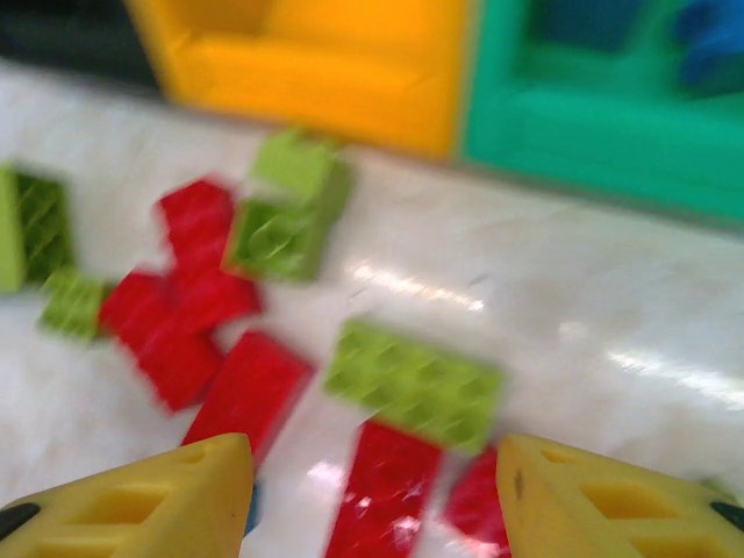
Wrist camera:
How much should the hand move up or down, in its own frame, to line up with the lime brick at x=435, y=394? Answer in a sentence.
The up/down move of the end effector in its own frame that lines it up with the lime brick at x=435, y=394 is 36 millimeters down.
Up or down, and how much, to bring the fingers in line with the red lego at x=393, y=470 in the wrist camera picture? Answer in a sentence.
You need 61 millimeters down.
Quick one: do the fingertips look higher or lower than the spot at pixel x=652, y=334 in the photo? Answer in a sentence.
The fingertips are lower in the photo.
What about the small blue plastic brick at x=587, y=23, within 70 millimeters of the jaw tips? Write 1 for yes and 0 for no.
0
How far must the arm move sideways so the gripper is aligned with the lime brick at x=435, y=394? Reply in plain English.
Roughly 23 millimeters to the right for the lime brick at x=435, y=394.
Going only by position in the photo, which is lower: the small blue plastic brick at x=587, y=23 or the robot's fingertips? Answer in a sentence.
The robot's fingertips are lower in the photo.
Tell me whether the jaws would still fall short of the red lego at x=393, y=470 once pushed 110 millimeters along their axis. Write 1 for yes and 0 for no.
0
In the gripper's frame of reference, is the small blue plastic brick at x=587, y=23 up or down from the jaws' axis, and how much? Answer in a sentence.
The up/down offset of the small blue plastic brick at x=587, y=23 from the tool axis, in the gripper's own frame, is 85 millimeters up.
